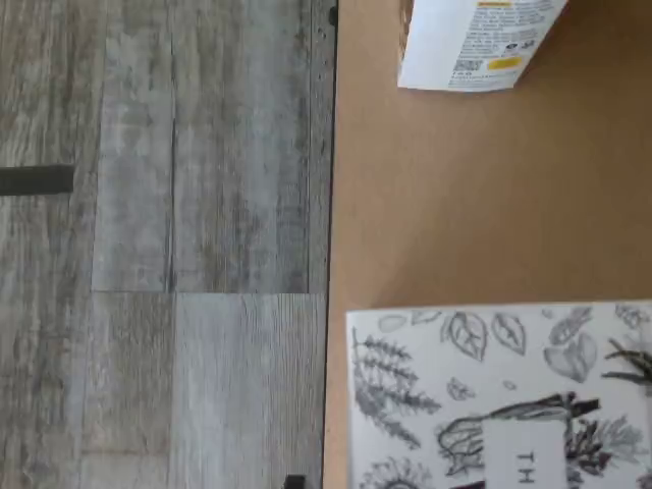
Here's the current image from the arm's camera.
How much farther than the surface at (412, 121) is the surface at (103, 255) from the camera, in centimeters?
7.4 centimetres

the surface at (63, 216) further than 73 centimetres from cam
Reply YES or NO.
NO

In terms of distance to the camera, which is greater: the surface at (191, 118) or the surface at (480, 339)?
the surface at (191, 118)

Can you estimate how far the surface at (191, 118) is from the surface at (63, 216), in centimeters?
10.1 centimetres

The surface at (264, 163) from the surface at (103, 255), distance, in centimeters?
11.5 centimetres

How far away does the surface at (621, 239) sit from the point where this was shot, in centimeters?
29.9 centimetres

